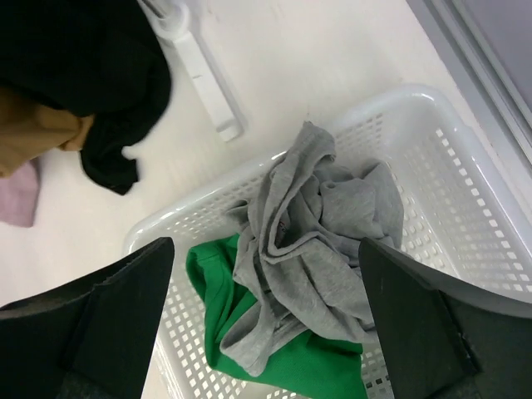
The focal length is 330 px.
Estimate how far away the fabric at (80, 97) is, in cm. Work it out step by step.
Real size ≈ 16.0 cm
Edges: (27, 97), (169, 97)
Size in pixels = 169 − 27 = 142 px
Depth = focal length × real size ÷ size in pixels = 330 × 16.0 ÷ 142 = 37.2 cm
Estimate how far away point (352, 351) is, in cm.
30.7
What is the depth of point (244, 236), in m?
0.334
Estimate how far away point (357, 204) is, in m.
0.277
